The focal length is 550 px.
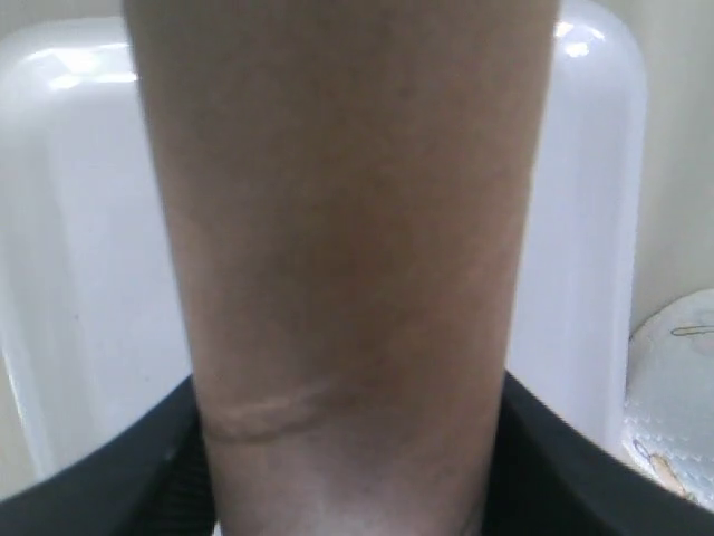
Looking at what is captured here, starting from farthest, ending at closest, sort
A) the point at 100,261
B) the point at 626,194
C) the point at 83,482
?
the point at 626,194, the point at 100,261, the point at 83,482

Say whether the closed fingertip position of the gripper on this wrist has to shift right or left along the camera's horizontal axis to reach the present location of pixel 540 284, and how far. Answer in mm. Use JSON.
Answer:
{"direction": "right", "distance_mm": 65}

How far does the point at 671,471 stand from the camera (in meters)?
0.193

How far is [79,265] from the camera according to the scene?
0.162m

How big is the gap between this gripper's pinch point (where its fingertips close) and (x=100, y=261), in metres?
0.090

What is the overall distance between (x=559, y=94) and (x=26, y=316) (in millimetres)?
176

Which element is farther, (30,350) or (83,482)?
(30,350)

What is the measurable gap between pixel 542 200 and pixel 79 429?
16.6 centimetres

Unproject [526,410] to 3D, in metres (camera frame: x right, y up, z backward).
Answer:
(0.028, -0.028, -0.092)

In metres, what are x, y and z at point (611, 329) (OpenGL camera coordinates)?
(0.092, -0.031, -0.198)

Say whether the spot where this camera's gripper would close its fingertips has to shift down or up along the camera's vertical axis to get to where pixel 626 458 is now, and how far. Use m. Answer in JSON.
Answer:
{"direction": "down", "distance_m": 0.050}

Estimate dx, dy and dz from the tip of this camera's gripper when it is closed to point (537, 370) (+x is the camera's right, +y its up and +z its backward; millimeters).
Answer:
(66, -14, -80)

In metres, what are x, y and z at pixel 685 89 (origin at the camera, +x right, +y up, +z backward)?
(0.112, 0.053, -0.189)

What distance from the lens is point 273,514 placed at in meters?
0.079

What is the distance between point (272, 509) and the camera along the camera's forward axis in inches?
3.09

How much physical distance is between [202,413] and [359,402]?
3.1 cm

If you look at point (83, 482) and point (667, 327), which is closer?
point (83, 482)

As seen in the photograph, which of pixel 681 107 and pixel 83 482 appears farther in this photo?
pixel 681 107

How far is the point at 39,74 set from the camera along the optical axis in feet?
0.493

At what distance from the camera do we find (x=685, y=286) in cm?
20.7

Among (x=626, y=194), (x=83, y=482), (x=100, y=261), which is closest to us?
(x=83, y=482)

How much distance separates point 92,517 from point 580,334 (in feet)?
0.582

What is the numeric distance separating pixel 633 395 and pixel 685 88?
110 mm

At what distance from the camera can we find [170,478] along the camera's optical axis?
7.5cm

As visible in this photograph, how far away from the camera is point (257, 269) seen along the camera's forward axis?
6.3 centimetres

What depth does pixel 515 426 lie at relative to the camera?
8.8cm
